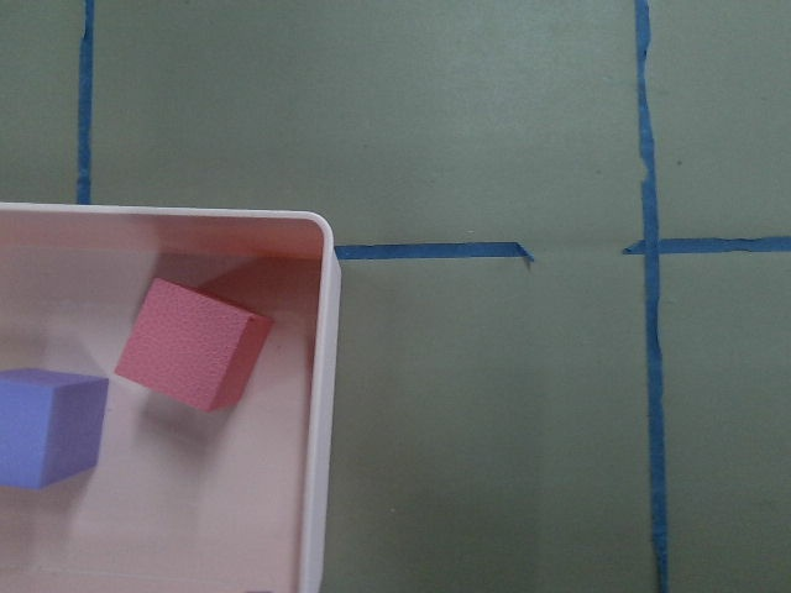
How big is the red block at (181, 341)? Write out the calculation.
True size ~ 7.8 cm
Edges: (135, 322), (251, 371)
Size in the image = sqrt((251 - 135)**2 + (371 - 322)**2) = 126 px
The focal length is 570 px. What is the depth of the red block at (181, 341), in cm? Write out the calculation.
Distance = focal length * true size / size in the image = 570 * 7.8 / 126 = 35.3 cm
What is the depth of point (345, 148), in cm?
40.4
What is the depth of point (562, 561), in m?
0.38
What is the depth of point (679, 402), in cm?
38.1
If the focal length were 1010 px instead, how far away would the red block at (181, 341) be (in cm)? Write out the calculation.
Distance = focal length * true size / size in the image = 1010 * 7.8 / 126 = 62.5 cm
